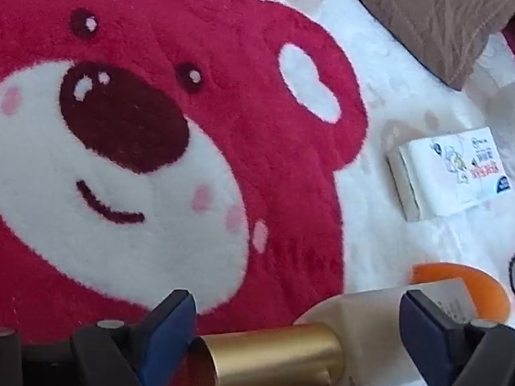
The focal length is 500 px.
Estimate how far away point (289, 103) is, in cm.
23.6
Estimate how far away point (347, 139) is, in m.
0.251
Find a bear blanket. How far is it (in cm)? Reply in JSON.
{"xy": [89, 106], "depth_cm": 17.8}
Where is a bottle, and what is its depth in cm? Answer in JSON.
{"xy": [361, 331], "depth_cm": 14.8}
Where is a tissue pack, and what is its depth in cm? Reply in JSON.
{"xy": [452, 170], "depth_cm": 26.4}
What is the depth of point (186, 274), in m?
0.178
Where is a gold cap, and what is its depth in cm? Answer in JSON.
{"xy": [270, 368], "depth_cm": 13.3}
